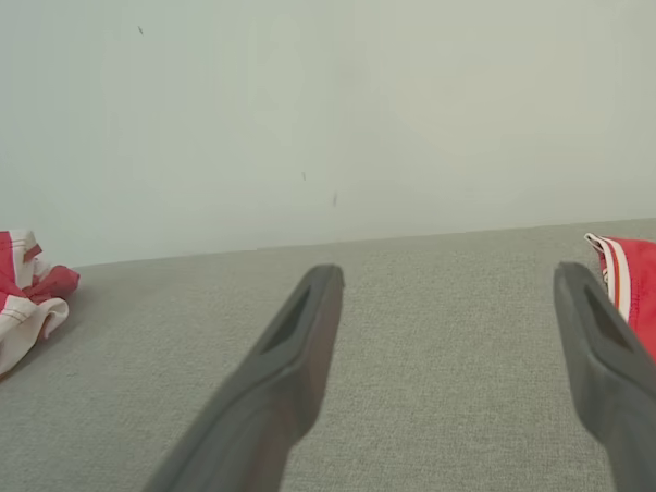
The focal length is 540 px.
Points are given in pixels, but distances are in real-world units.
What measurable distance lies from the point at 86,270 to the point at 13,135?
0.271m

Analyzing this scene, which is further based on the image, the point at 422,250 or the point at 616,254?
the point at 422,250

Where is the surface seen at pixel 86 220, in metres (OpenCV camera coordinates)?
(-0.330, -0.035, 0.860)

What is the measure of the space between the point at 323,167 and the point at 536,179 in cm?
26.0

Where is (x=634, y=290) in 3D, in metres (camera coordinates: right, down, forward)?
(0.181, 0.026, 0.287)

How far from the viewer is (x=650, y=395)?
0.067m

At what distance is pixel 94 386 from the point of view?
1.393 ft

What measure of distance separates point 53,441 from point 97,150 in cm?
50.4

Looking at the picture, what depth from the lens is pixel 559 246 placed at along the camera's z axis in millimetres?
412

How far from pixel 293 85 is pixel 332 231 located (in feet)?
0.598

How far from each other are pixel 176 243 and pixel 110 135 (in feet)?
0.521

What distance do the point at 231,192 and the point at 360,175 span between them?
0.590 feet

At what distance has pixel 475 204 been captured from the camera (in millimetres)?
623

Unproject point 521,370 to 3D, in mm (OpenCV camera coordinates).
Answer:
(110, 72, 292)

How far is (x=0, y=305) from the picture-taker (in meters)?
0.483

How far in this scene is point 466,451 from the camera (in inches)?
10.09

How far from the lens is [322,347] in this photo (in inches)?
3.83

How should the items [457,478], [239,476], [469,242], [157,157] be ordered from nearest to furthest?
[239,476]
[457,478]
[469,242]
[157,157]

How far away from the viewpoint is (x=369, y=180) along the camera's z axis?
66.6cm

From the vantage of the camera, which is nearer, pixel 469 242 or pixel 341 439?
pixel 341 439

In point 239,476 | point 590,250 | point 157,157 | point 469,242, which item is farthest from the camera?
point 157,157

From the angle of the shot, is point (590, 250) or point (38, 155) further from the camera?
point (38, 155)

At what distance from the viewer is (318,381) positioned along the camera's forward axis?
3.67 inches
